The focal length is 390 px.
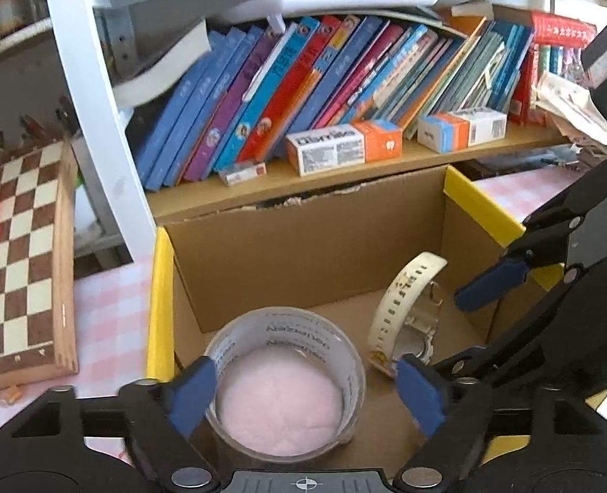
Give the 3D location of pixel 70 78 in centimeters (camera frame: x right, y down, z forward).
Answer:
(-22.9, -16.8, 31.2)

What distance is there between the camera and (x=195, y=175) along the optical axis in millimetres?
499

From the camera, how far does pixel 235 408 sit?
0.203 m

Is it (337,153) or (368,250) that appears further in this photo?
(337,153)

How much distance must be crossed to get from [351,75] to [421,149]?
14.3 cm

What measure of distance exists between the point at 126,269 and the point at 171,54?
0.825ft

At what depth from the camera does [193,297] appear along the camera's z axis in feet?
1.033

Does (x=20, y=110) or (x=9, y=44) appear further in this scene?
(x=20, y=110)

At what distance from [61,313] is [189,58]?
11.55 inches

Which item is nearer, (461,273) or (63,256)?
(461,273)

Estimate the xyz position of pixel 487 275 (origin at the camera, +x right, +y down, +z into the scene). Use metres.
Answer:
(0.101, 0.015, 0.200)

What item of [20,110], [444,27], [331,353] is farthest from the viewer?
[20,110]

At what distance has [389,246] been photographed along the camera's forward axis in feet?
1.085

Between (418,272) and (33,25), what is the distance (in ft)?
1.553

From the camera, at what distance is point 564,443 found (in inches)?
2.29

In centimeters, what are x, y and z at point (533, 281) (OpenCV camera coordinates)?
(14.7, 2.1, 22.0)

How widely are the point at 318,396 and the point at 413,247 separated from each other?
17.9cm

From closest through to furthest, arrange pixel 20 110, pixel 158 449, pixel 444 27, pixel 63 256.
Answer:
pixel 158 449, pixel 63 256, pixel 444 27, pixel 20 110

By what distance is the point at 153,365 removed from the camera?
172 millimetres

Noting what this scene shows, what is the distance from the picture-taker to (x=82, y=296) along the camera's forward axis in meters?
0.401

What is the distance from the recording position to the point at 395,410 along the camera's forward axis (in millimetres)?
260

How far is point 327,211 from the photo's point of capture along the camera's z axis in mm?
300

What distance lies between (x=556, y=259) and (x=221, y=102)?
41.8 centimetres
